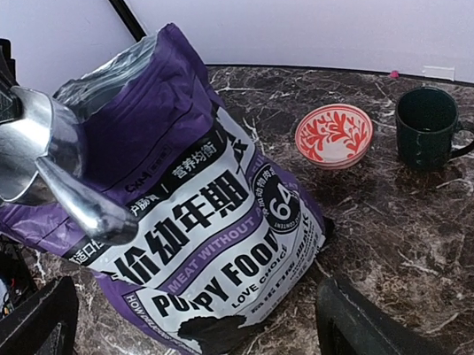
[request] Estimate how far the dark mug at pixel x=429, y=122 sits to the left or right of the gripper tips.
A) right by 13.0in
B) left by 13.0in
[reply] A) right by 13.0in
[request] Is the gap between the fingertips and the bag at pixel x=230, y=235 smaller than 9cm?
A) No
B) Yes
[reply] A) No
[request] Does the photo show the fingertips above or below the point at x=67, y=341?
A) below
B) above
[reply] B) above
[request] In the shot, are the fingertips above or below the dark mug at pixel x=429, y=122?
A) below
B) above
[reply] A) below
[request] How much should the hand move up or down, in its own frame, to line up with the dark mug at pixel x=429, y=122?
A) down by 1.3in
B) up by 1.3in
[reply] A) down by 1.3in
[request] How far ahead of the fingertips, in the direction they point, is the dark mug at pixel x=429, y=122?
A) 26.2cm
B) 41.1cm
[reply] A) 26.2cm
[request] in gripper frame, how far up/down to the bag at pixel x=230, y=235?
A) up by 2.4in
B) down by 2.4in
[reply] B) down by 2.4in
